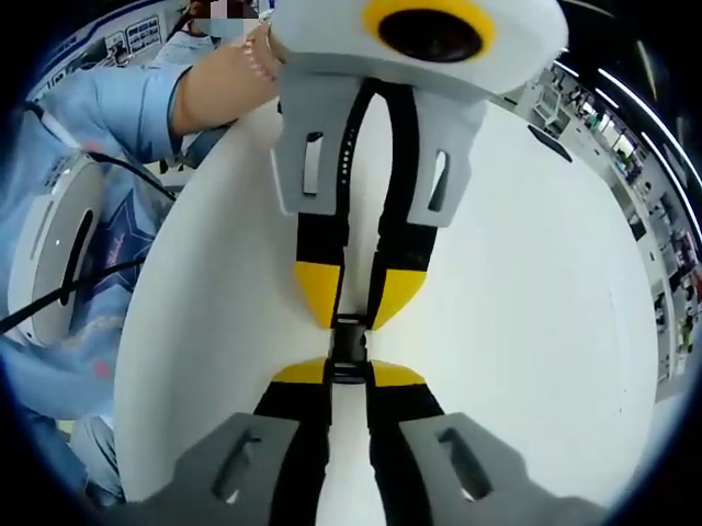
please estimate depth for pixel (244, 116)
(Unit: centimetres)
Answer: Around 23.9 centimeters.
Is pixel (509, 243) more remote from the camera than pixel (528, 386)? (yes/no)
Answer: Yes.
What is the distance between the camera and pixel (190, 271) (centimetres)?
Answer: Around 13.8 centimeters.
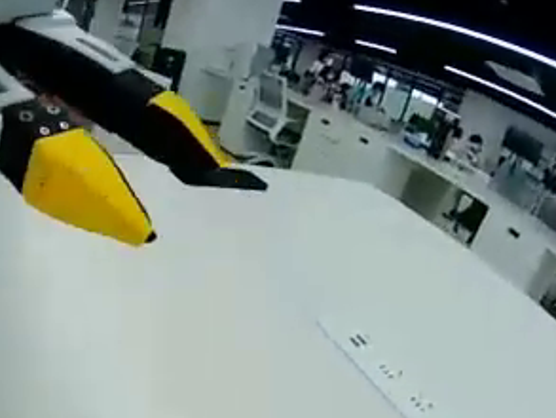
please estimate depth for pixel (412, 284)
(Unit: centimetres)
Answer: Around 50.7 centimeters.
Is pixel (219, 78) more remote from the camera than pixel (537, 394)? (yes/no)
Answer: Yes.
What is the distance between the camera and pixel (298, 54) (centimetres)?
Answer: Around 485.6 centimeters.
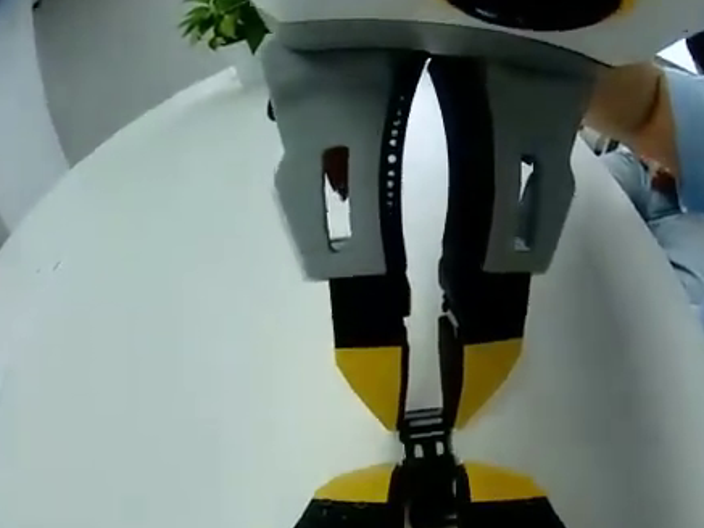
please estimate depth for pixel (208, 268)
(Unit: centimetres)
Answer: Around 22.0 centimeters.
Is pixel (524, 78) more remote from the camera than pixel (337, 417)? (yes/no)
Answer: No.
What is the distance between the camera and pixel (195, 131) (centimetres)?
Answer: Around 51.0 centimeters.
